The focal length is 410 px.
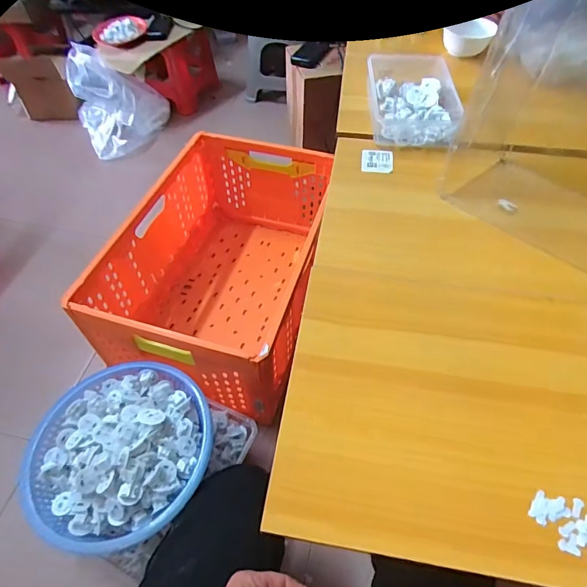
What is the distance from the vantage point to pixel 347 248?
1.734ft

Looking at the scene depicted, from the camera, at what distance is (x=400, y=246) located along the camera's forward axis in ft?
1.777

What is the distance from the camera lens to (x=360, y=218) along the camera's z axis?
575mm

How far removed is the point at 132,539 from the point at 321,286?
0.426m

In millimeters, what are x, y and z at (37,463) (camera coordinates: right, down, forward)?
(-389, 257, 623)

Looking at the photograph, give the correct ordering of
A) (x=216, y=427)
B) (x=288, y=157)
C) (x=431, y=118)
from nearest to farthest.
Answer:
(x=431, y=118)
(x=216, y=427)
(x=288, y=157)

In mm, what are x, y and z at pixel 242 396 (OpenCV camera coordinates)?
(-103, 208, 827)

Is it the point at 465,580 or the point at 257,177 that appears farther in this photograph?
the point at 257,177

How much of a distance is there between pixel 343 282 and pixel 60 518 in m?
0.531

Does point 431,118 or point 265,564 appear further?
point 431,118

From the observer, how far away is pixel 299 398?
0.413 metres

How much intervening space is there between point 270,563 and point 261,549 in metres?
0.023

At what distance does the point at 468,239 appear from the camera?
55.0 centimetres

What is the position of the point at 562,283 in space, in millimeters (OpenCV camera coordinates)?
(327, -12, 500)

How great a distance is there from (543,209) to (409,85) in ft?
1.136

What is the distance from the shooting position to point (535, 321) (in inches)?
18.95

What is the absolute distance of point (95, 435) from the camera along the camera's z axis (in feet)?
2.061

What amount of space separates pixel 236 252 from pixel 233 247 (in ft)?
0.072

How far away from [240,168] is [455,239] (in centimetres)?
74.1

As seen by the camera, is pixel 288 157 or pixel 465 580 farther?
pixel 288 157

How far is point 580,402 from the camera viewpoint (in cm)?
43.4

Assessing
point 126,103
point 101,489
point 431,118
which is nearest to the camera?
point 101,489

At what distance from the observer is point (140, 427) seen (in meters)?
0.635
